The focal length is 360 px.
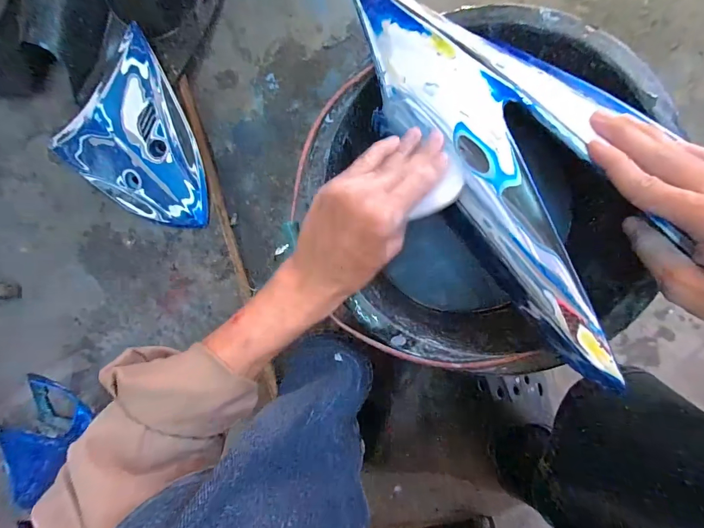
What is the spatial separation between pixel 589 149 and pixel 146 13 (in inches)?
27.69

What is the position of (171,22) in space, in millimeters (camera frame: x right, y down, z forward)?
(-306, -410, 608)

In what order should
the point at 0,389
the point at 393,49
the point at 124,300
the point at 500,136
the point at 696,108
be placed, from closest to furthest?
the point at 500,136 → the point at 393,49 → the point at 696,108 → the point at 124,300 → the point at 0,389

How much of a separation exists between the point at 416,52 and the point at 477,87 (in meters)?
0.064

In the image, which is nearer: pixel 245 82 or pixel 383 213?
pixel 383 213

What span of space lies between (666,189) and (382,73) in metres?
0.234

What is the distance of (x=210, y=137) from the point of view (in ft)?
2.078

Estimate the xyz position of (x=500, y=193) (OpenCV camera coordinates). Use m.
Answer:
(0.116, -0.055, 0.280)

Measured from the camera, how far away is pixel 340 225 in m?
0.260

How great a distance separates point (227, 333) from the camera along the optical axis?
0.967 ft

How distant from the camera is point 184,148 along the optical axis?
59.4cm

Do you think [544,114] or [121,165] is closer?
[544,114]

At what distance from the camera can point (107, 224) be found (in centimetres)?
64.8

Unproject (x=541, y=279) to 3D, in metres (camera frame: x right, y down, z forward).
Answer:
(0.145, 0.012, 0.275)

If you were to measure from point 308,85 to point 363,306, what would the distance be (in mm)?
443

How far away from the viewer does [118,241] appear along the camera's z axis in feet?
2.110

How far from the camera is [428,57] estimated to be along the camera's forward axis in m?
0.305

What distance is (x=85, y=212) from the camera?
665mm

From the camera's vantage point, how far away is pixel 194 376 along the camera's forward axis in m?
0.288

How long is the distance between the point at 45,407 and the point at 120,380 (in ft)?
1.619

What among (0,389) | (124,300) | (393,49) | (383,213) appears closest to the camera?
(383,213)

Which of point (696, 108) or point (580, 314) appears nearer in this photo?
point (580, 314)

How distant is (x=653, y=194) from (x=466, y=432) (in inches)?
19.11
